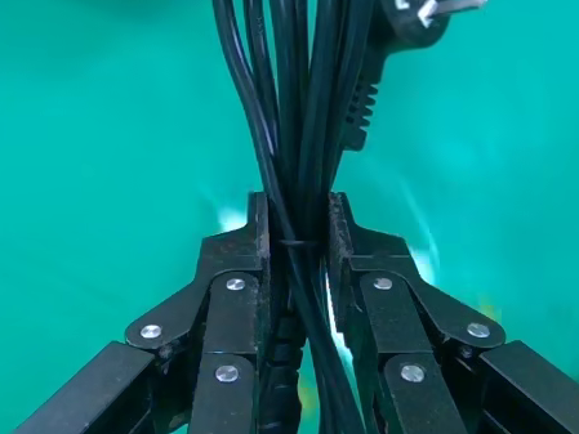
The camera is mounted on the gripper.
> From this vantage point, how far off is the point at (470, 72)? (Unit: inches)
Around 11.4 in.
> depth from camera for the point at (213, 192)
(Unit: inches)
Close to 12.0 in.
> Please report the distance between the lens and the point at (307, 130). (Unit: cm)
It's 14.7 cm away.
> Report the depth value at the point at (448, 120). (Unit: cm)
Estimated at 28.7 cm.
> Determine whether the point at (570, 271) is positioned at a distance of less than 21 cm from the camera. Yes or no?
No.
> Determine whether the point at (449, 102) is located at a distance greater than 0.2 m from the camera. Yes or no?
Yes.
